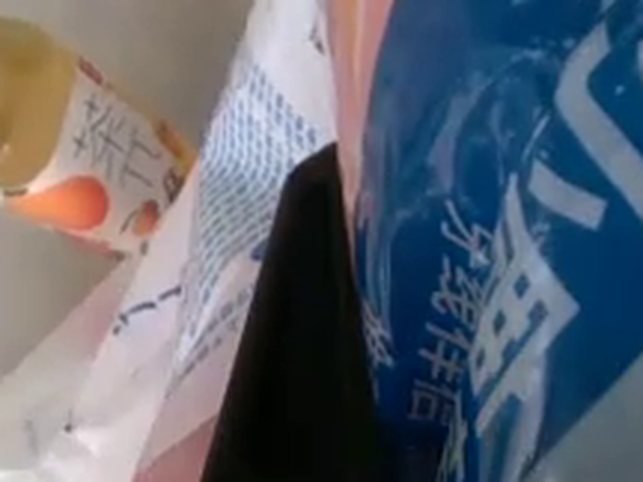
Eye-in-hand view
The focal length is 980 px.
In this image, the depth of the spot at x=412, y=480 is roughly 0.076 m.
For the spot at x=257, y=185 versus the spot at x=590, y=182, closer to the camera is the spot at x=590, y=182.
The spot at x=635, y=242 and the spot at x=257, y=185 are 0.071 m apart.
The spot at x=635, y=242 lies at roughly 0.061 m from the camera.
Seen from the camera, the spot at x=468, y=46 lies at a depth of 0.069 m.
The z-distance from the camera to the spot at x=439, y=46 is 0.072 m.
